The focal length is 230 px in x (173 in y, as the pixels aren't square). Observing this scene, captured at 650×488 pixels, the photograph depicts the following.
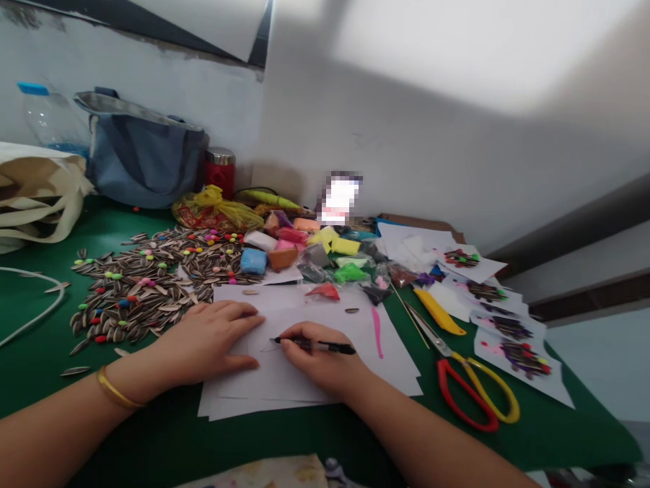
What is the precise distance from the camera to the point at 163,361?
20.3 cm

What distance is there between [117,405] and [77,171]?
1.594ft

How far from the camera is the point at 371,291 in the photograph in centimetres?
44.4

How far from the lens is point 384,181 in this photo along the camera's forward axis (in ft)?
1.939

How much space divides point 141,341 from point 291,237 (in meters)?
0.317

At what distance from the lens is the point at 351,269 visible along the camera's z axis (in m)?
0.446

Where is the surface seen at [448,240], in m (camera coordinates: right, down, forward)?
(0.315, -0.012, 0.646)

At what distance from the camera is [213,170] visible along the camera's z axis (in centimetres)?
43.8

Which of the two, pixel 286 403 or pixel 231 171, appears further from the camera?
pixel 231 171

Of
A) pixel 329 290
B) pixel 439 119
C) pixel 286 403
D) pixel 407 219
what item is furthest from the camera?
pixel 407 219

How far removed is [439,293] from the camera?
51.9 cm

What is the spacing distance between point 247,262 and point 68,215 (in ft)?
1.029

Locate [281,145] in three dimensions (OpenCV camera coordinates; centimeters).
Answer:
(-9.3, -27.5, 48.3)

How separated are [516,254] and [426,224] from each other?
39.5 centimetres

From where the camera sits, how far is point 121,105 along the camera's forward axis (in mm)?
364

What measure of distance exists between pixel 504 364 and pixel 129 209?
81.9cm

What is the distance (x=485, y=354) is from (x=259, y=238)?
49.1 centimetres

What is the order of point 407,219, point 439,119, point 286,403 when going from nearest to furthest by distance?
point 286,403 < point 439,119 < point 407,219

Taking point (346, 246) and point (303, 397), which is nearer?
point (303, 397)

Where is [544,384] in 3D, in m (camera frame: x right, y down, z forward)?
(0.361, 0.310, 0.425)

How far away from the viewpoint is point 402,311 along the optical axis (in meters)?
0.456

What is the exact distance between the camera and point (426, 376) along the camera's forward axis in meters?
0.368

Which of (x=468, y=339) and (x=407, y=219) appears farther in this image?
(x=407, y=219)
